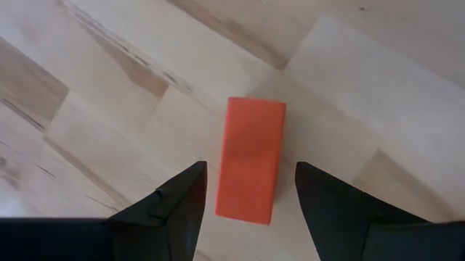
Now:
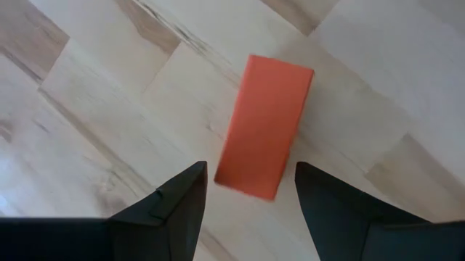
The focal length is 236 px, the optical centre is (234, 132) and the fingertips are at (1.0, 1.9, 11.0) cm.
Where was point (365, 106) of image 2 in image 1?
[337, 127]
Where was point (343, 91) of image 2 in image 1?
[317, 116]
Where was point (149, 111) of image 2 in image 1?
[145, 149]
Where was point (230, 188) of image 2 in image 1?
[228, 217]
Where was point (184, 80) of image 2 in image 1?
[175, 119]
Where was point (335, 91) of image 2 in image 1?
[309, 117]
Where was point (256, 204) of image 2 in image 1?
[251, 230]
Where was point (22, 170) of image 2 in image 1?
[29, 213]
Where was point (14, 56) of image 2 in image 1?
[18, 109]
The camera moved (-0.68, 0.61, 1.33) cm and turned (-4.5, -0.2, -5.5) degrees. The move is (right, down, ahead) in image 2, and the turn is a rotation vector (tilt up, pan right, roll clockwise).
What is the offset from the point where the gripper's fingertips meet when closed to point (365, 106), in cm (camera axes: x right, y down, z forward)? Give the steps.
Match in image 1: (337, 127)
Lens distortion: small
Without the rotation = (337, 127) rotated by (4.5, 0.2, 5.5) degrees = (339, 118)
Shift in x = 339 - 365 = -26 px
Pixels from centre = 339 - 234 = 105 px
Depth = (focal length * move right - pixels from centre * move ahead) / shift = (236 * (-0.68) - 105 * 1.33) / (-26) = (-160.48 - 139.65) / (-26) = -300.13 / (-26) = 11.5 cm
Right of the camera = (x - centre x) * depth / focal length = (365 - 234) * 11.5 / 236 = 6.4 cm
Down from the camera = (y - centre y) * depth / focal length = (106 - 132) * 11.5 / 236 = -1.3 cm
From the fingertips = (right, down, depth) - fingertips = (6.4, -1.3, 11.5) - (1.0, 1.9, 11.0) = (5.4, -3.2, 0.5) cm
Between the fingers? no
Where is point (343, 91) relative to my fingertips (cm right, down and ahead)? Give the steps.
Match in image 1: (317, 116)
Lens distortion: small
Without the rotation = (317, 116) rotated by (4.5, 0.2, 5.5) degrees = (321, 105)
Shift in x = 321 - 343 = -22 px
Pixels from centre = 321 - 234 = 87 px
Depth = (focal length * move right - pixels from centre * move ahead) / shift = (236 * (-0.68) - 87 * 1.33) / (-22) = (-160.48 - 115.71) / (-22) = -276.19 / (-22) = 12.6 cm
Right of the camera = (x - centre x) * depth / focal length = (343 - 234) * 12.6 / 236 = 5.8 cm
Down from the camera = (y - centre y) * depth / focal length = (91 - 132) * 12.6 / 236 = -2.2 cm
From the fingertips = (right, down, depth) - fingertips = (5.8, -2.2, 12.6) - (1.0, 1.9, 11.0) = (4.8, -4.1, 1.6) cm
Between the fingers? no
